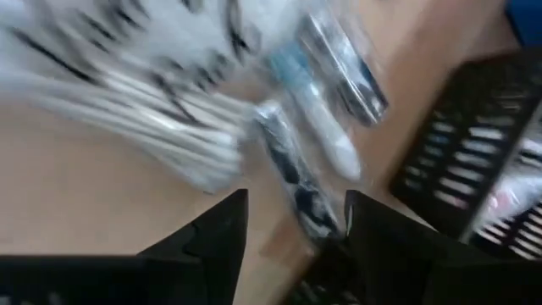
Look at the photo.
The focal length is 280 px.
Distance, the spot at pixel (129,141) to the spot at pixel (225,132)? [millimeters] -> 33 millimeters
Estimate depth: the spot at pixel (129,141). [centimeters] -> 9.3 centimeters
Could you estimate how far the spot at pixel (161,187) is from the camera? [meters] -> 0.103 meters
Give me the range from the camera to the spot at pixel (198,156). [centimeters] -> 9.9 centimeters
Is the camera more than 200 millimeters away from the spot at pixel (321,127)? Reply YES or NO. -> NO
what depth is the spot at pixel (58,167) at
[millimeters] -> 86 millimeters
